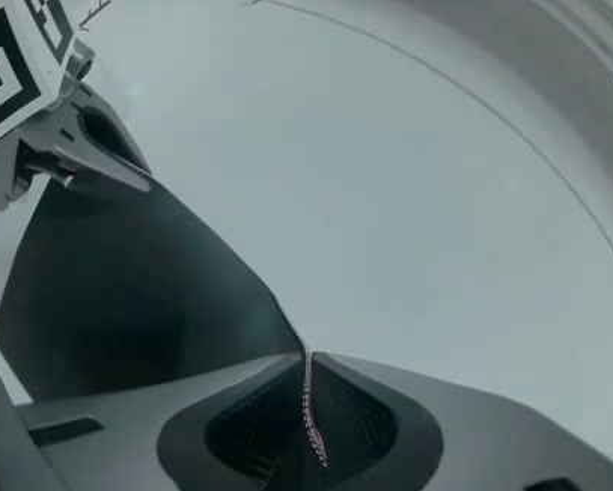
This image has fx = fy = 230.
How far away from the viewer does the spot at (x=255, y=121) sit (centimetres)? 65.6
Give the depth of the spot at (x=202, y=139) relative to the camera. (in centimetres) 65.8
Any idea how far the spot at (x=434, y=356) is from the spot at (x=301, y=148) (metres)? 0.676
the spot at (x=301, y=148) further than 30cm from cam Yep.
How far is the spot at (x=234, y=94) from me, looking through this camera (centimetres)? 68.3
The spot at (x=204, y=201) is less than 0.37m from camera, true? Nope.
